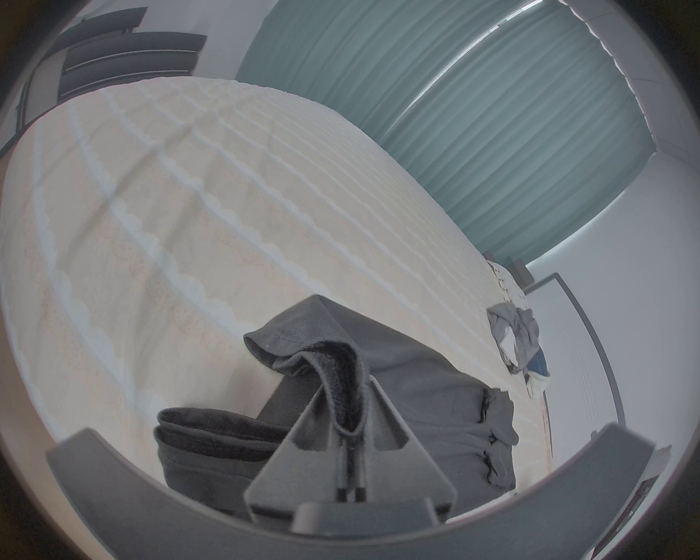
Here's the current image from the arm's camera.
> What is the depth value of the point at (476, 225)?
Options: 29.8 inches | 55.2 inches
55.2 inches
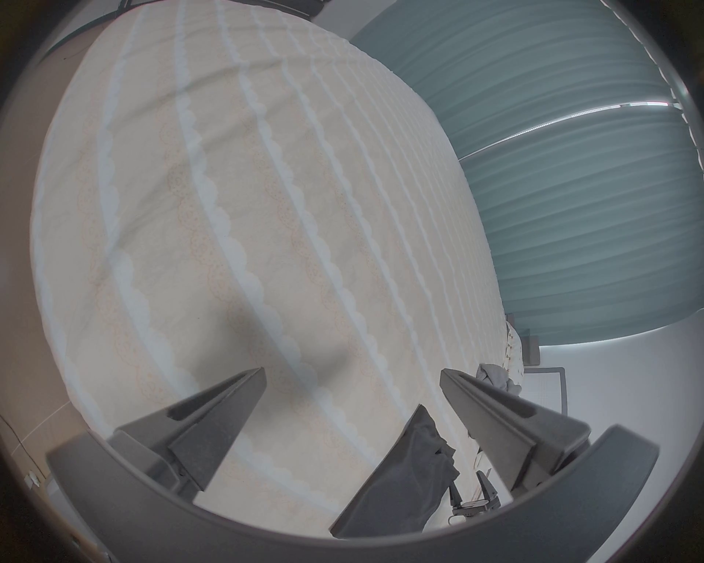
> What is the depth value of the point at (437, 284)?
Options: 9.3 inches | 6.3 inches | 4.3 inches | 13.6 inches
13.6 inches
